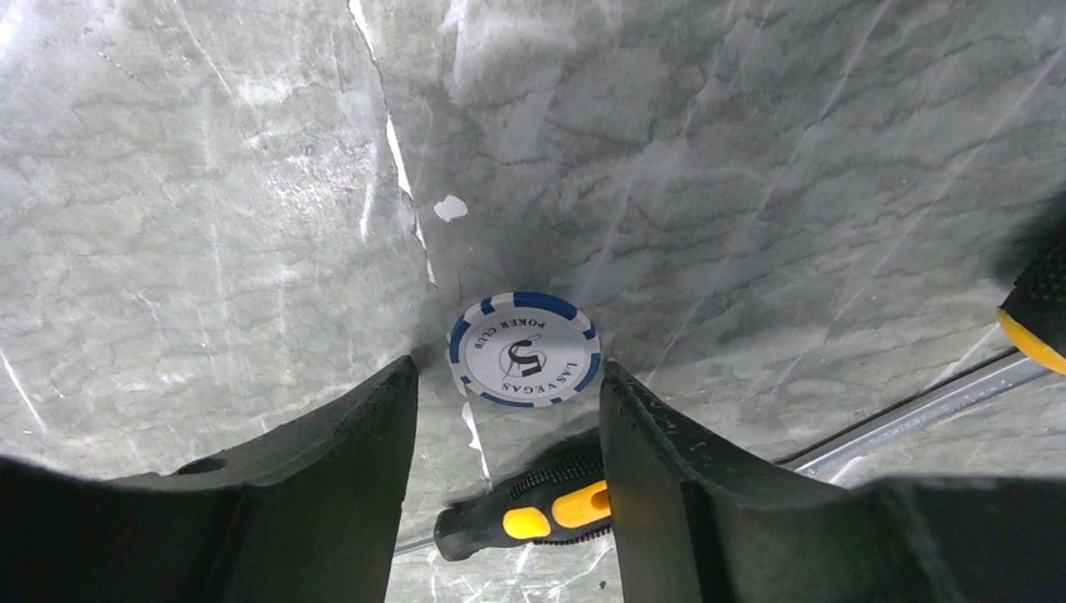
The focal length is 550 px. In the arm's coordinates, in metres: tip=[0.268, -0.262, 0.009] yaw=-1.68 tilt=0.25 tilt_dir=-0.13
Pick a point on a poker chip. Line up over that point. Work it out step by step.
Poker chip: at (523, 339)
Spot straight below the gripper: (509, 368)
Error right in the picture: about 0.004 m
Error up in the picture: about 0.013 m
Picture right, in the arm's axes = (cos(yaw), sin(yaw)) = (cos(-1.68), sin(-1.68)) = (-0.109, -0.994)
Picture up, in the arm's axes = (-sin(yaw), cos(yaw)) = (0.994, -0.109)
Move = error right * picture right + error up * picture up = 0.004 * (-0.109, -0.994) + 0.013 * (0.994, -0.109) = (0.012, -0.005) m
New position = tip + move = (0.268, -0.262) + (0.012, -0.005) = (0.280, -0.267) m
Length of the move = sqrt(0.012^2 + (-0.005)^2) = 0.013 m
Lined up to begin with (within 0.02 m)? 0.013 < 0.02, so yes
